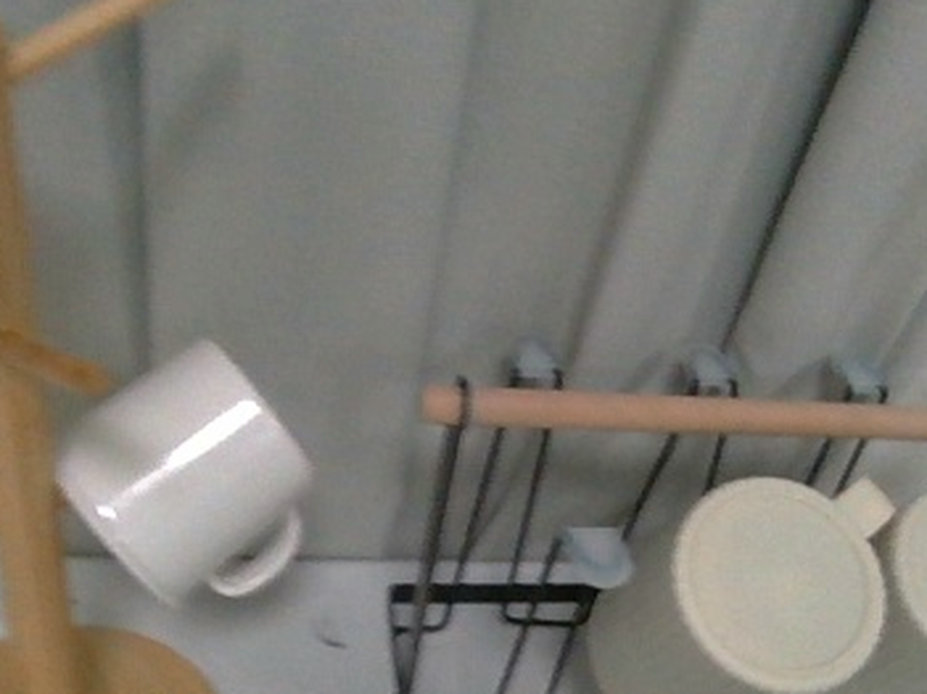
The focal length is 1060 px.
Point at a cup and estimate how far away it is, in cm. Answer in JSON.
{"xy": [748, 610], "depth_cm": 33.0}
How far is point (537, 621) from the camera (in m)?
0.489
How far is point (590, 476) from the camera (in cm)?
46.2
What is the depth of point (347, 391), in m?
0.419
